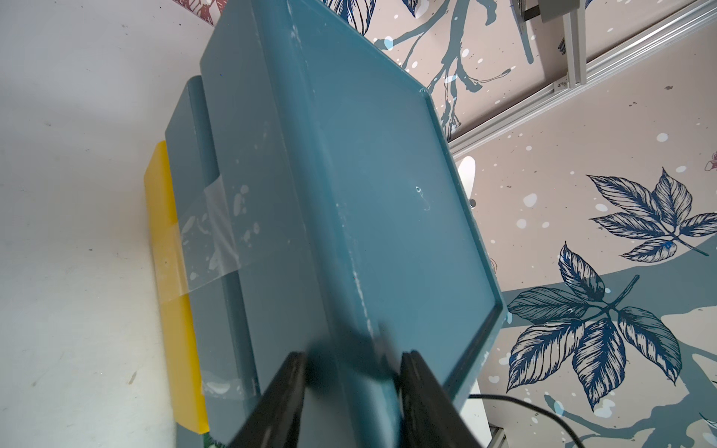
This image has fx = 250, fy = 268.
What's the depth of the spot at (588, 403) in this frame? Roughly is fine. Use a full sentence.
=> Seen from the camera, the spot at (588, 403) lies at a depth of 0.56 m.
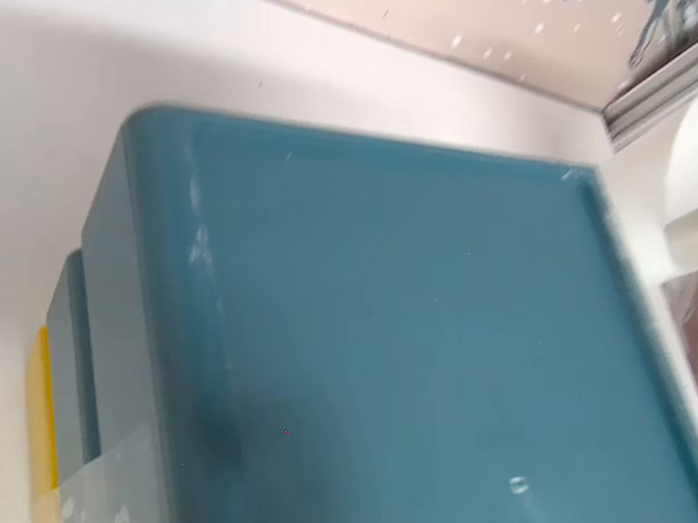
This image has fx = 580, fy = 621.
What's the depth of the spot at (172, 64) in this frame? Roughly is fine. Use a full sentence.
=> Seen from the camera, the spot at (172, 64) lies at a depth of 0.45 m.
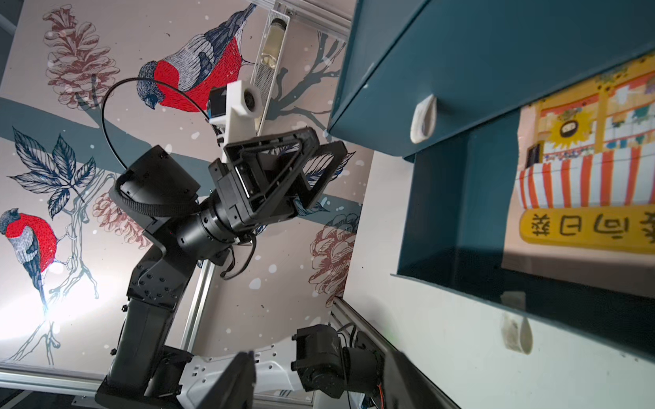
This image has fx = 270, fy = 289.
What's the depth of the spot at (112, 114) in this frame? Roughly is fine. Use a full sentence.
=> Seen from the camera, the spot at (112, 114) lies at a depth of 0.67 m.
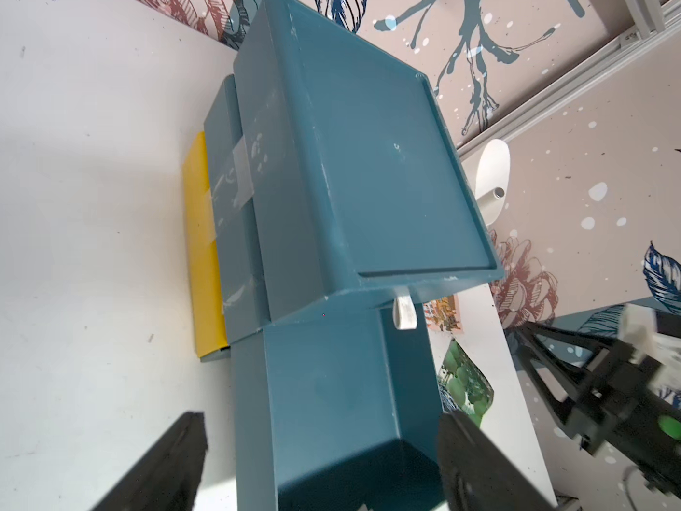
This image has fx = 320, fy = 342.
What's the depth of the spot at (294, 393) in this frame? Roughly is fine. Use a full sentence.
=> Seen from the camera, the spot at (294, 393) lies at a depth of 0.30 m.
